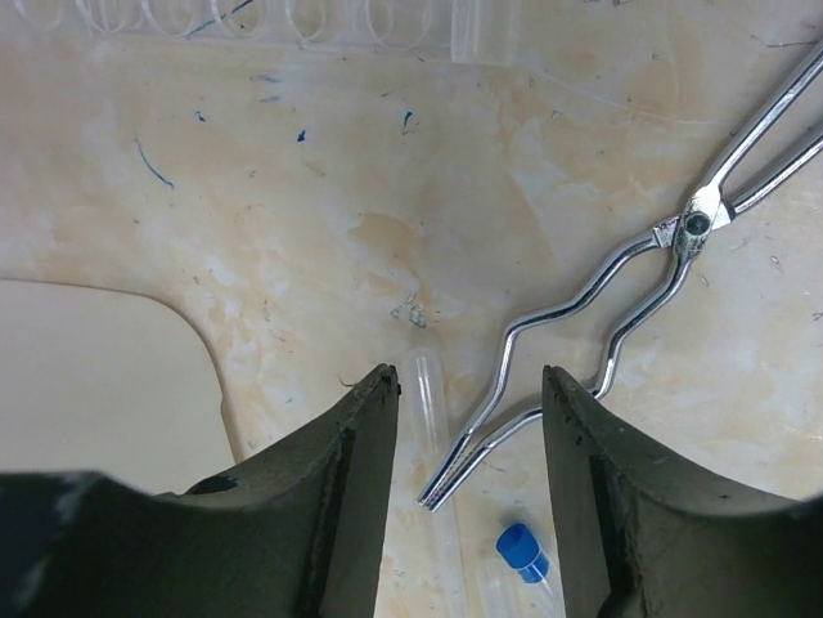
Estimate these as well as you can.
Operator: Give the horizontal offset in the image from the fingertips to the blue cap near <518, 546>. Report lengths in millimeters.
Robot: Right: 17 millimeters
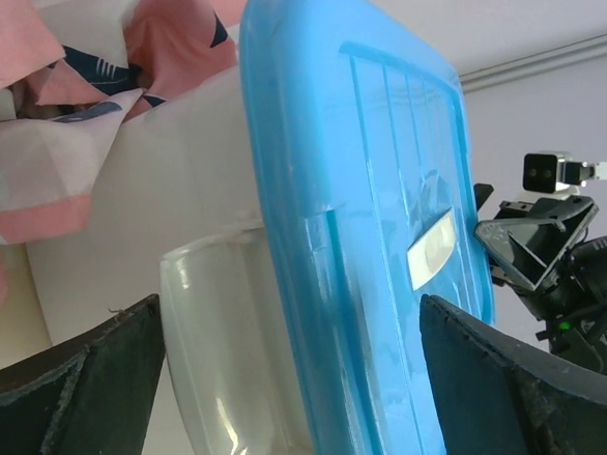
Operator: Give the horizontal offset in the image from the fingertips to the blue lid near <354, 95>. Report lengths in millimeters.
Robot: Right: 21 millimeters
